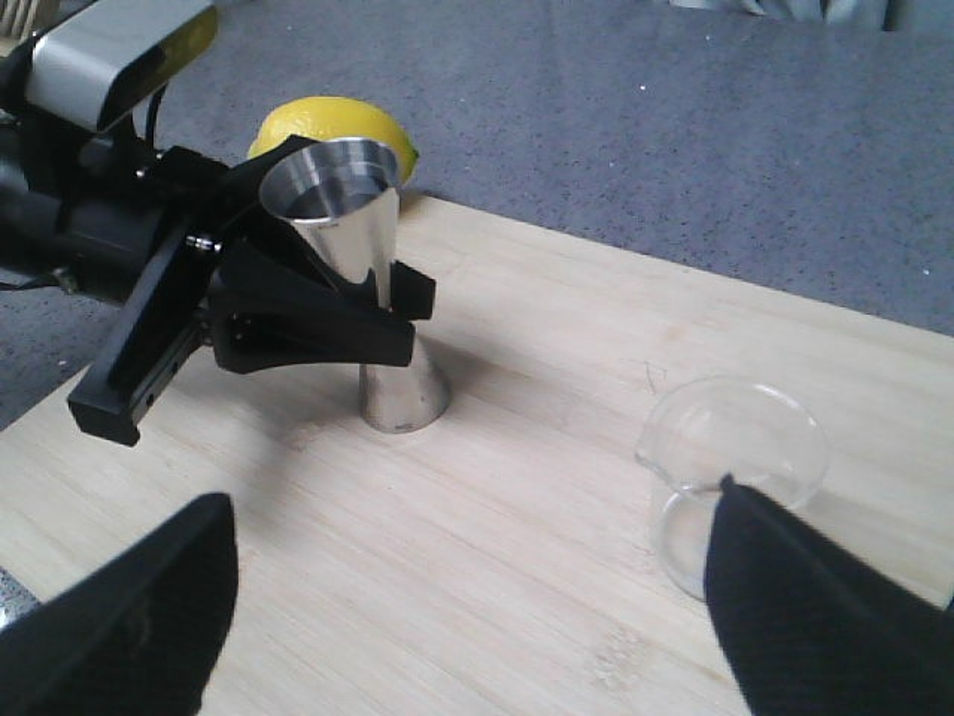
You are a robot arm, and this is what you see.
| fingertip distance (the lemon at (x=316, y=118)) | 32.0 cm |
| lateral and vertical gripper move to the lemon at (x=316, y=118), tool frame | 8.4 cm to the left, 4.6 cm up |
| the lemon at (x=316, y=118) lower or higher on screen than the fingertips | higher |
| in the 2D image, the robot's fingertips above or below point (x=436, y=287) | below |
